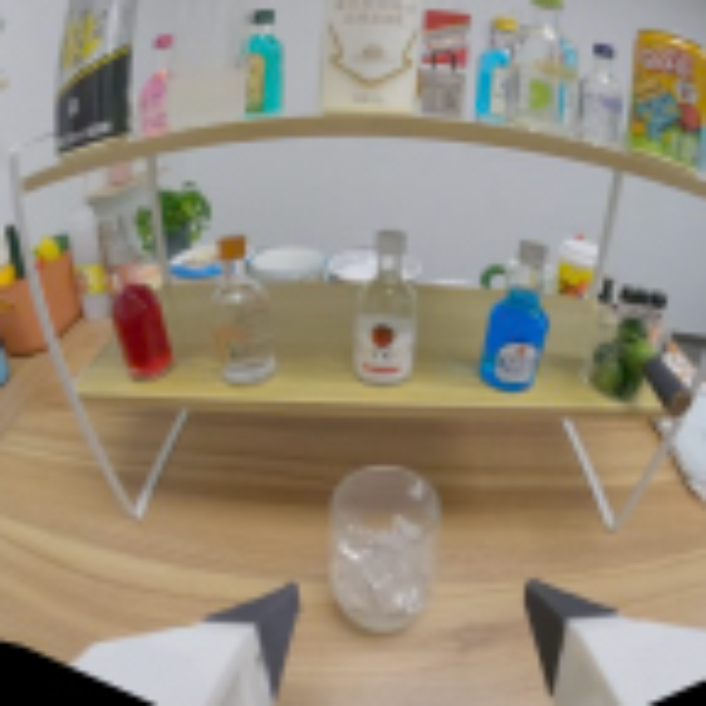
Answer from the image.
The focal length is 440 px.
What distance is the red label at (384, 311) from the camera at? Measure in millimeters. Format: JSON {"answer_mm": 254}
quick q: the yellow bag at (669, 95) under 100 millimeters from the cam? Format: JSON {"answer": false}
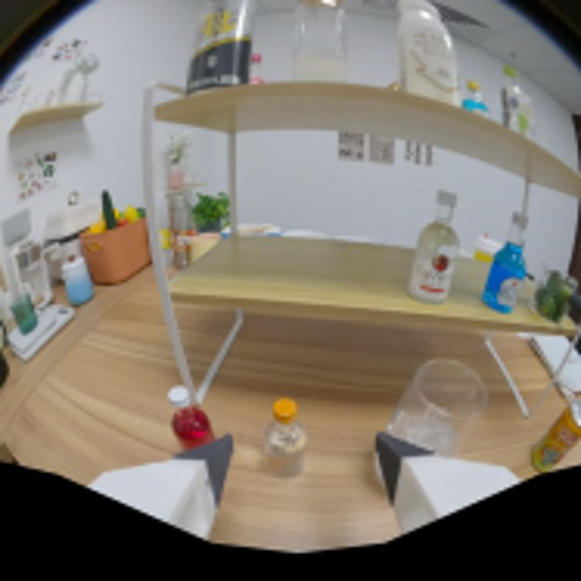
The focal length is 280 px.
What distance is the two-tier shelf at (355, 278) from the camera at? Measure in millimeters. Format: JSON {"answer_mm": 264}
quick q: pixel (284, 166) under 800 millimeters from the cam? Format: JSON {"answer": false}
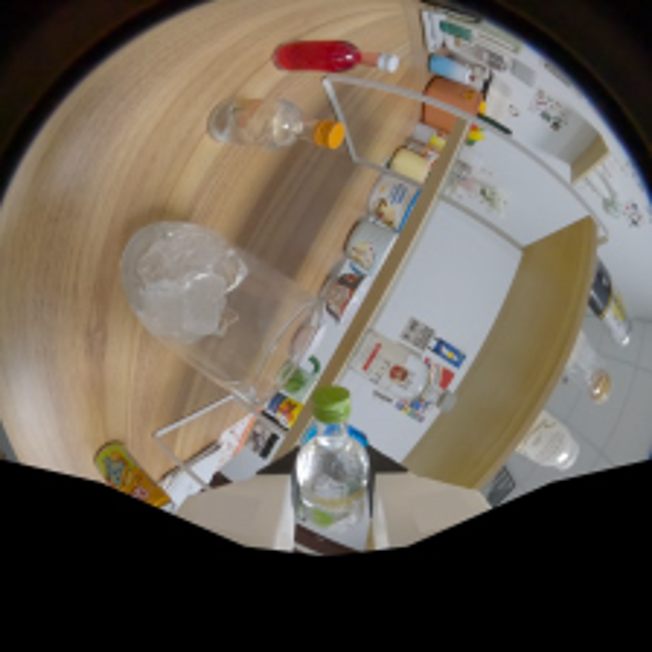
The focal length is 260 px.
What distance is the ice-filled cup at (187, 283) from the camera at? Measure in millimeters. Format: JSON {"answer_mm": 105}
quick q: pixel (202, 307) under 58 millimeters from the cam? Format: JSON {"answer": false}
